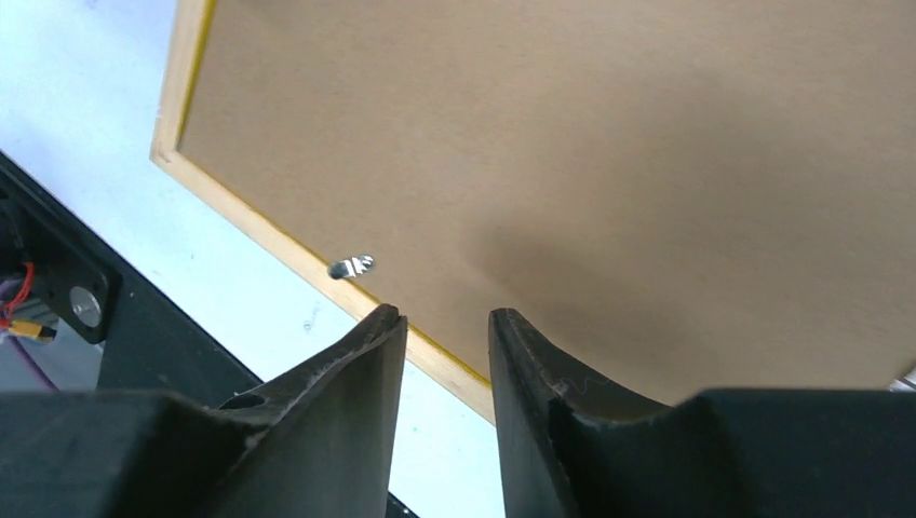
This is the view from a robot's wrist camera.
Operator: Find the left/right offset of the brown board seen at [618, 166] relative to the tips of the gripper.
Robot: 6.0 cm to the right.
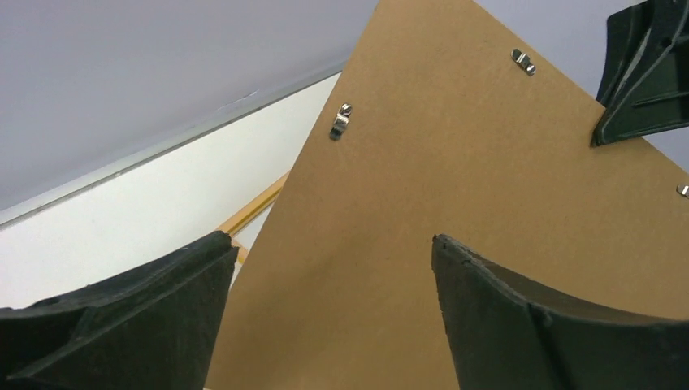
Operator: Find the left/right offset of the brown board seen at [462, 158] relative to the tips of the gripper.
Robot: 8.6 cm to the right.
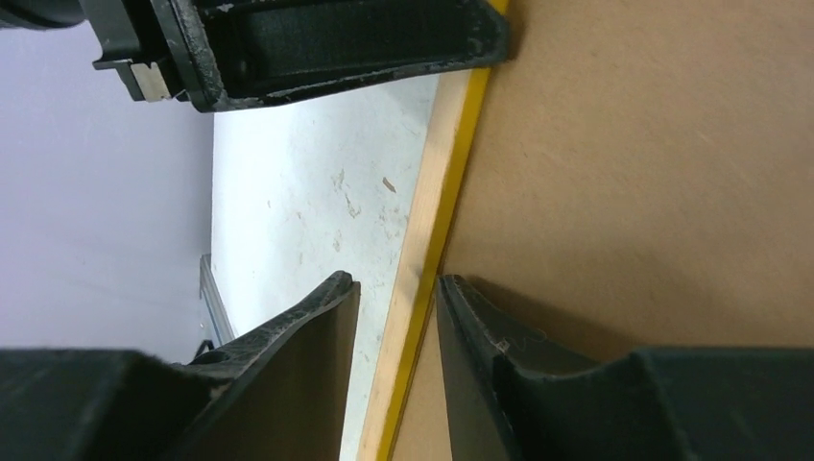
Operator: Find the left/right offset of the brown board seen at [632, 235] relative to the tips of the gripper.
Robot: 6.3 cm to the right.
